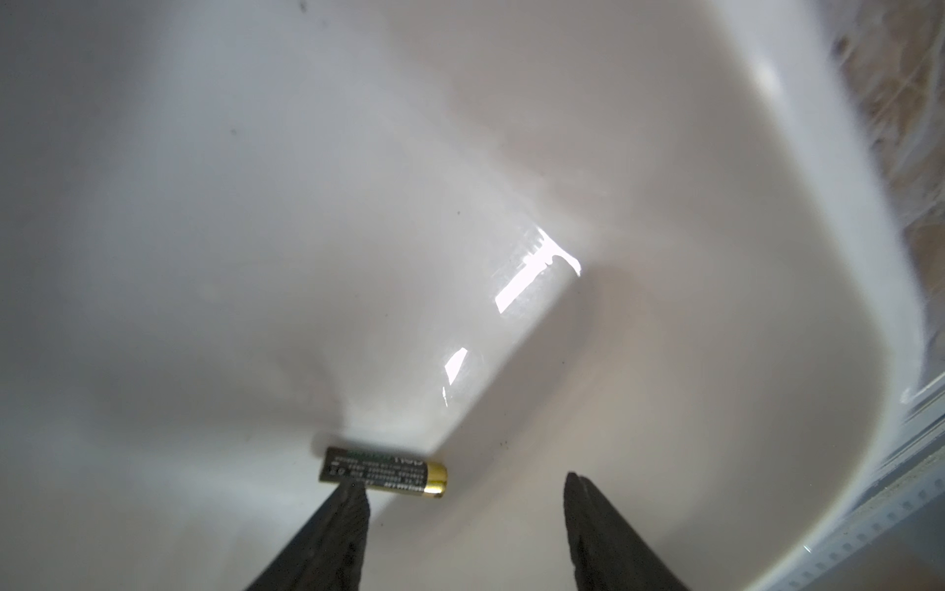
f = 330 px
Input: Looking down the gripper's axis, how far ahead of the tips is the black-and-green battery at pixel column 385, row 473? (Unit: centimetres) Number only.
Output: 2.1
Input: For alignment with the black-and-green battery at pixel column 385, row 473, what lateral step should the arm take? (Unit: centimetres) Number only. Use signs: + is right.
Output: -3.0
